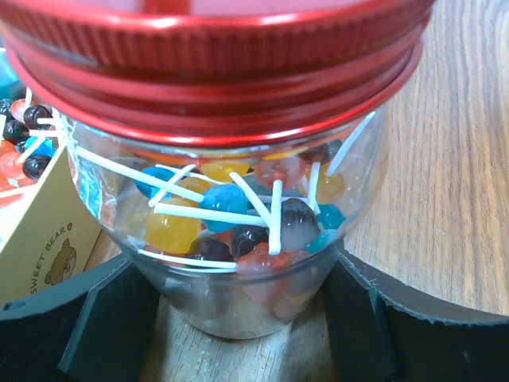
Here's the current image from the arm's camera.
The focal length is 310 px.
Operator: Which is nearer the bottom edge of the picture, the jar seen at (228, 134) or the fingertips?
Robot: the fingertips
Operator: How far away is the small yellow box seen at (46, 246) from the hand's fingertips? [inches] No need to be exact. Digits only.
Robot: 3
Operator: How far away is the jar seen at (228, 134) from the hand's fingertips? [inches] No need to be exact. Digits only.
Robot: 4
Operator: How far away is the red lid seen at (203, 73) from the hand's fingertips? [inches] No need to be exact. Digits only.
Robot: 4
